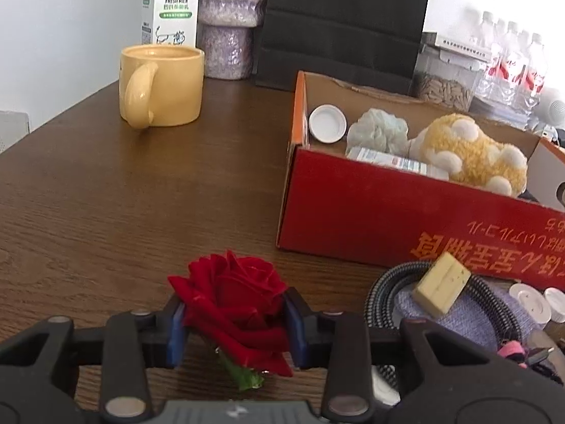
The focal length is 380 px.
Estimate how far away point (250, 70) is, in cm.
62.7
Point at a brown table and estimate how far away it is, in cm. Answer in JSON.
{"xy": [62, 218], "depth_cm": 24.5}
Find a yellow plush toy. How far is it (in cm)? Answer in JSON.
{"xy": [472, 155], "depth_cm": 26.6}
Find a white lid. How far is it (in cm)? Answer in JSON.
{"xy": [326, 123], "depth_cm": 39.4}
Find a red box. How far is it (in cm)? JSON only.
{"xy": [419, 218], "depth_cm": 20.8}
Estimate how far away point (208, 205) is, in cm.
28.1
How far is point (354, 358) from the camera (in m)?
0.077
